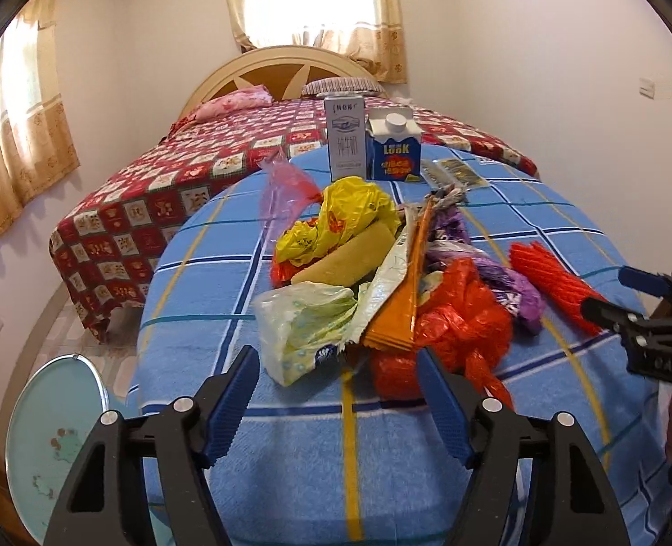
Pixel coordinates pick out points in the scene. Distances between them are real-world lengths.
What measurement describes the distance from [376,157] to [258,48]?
7.820ft

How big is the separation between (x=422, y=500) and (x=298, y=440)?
0.069 metres

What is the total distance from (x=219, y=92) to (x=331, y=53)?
1.037 m

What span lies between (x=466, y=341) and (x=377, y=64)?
267.0cm

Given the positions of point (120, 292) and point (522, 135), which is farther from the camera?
point (522, 135)

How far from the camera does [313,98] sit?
1.872 m

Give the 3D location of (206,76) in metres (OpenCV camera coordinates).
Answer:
(-1.168, -1.786, 1.838)

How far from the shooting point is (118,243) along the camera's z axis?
65.9cm

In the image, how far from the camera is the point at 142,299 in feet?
2.654

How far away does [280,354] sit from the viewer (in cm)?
13.0

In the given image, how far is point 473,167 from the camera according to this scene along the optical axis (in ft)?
1.338

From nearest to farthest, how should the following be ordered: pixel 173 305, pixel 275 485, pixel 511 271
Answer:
pixel 275 485 → pixel 511 271 → pixel 173 305

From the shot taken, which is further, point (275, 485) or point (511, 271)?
point (511, 271)

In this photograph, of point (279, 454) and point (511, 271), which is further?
point (511, 271)

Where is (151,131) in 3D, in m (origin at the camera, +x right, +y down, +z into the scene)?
(-1.812, -1.409, 2.021)

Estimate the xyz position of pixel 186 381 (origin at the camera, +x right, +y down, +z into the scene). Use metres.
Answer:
(-0.096, 0.069, 0.149)

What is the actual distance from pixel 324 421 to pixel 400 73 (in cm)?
275.9

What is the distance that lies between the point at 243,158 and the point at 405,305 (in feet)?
2.002

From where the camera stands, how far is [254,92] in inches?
69.61

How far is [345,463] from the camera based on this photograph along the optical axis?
0.363 ft

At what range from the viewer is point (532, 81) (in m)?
1.092

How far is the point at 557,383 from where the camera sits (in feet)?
0.402

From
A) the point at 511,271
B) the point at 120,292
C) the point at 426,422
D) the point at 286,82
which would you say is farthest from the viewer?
the point at 286,82
